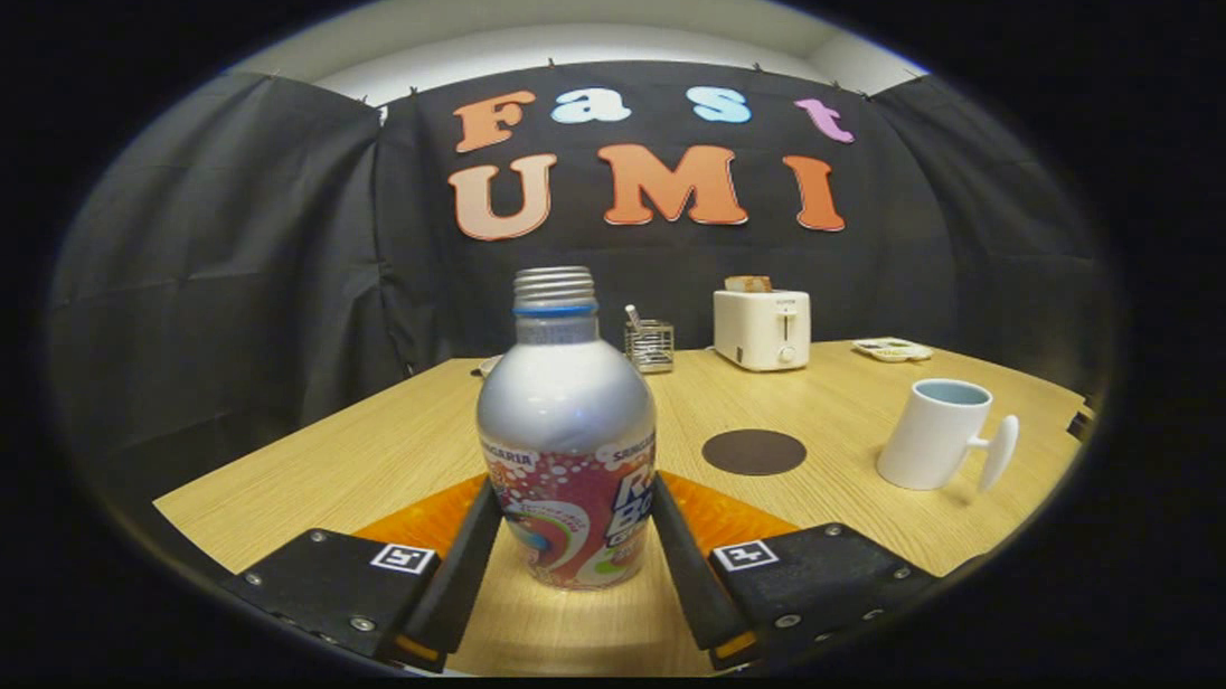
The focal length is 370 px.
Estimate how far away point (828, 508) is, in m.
0.177
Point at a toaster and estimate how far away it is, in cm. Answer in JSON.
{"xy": [762, 328], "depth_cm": 50.1}
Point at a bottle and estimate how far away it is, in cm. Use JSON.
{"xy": [567, 436], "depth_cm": 10.5}
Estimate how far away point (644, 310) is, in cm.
82.5
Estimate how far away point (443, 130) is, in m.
0.820
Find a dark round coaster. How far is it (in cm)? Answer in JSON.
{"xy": [754, 451], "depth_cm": 28.1}
